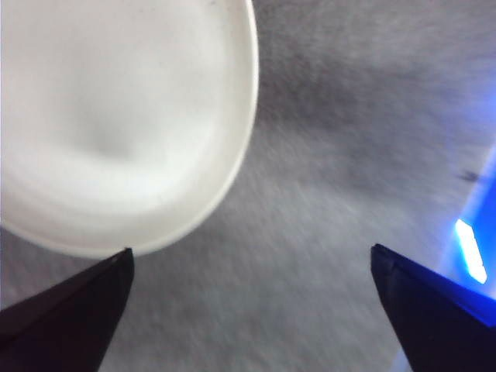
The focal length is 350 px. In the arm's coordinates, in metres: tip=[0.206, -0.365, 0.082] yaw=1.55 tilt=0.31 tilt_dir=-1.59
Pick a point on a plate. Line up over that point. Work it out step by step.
Plate: pixel (129, 96)
Going straight down, the gripper lands at: (293, 202)
Offset right in the image ≈ -0.078 m
Offset up in the image ≈ 0.053 m
Image right, in the arm's axes = (cos(yaw), sin(yaw)) = (cos(1.55), sin(1.55)) = (0.021, 1.000)
Image up, in the arm's axes = (-sin(yaw), cos(yaw)) = (-1.000, 0.021)
Move = offset right × image right + offset up × image up = -0.078 × (0.021, 1.000) + 0.053 × (-1.000, 0.021) = (-0.055, -0.077) m
Target = tip + move = (0.206, -0.365) + (-0.055, -0.077) = (0.151, -0.442) m
Distance to move = √((-0.055)² + (-0.077)²) = 0.095 m
Lined up before the move (within 0.02 m)? 0.095 ≥ 0.02, so no
